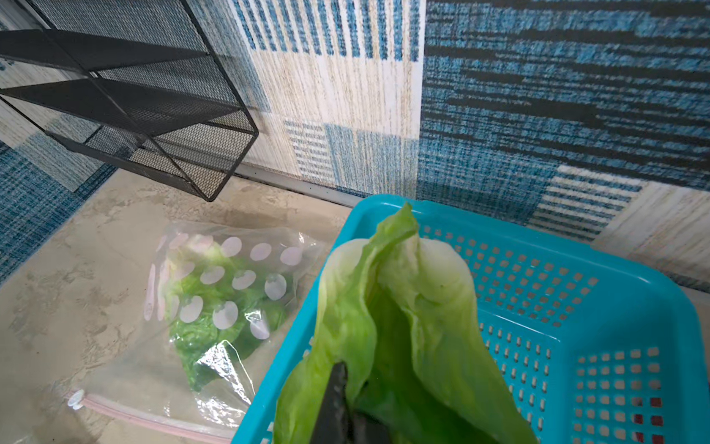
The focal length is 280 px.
Looking at this photo, is the point at (96, 235) or the point at (284, 26) farther from where the picture was taken?
the point at (96, 235)
Is the point at (609, 354) more than 0.52 m from where the picture was taken? Answer yes or no.
no
Along the viewing direction, how far away is the point at (609, 123)?
approx. 0.236 m
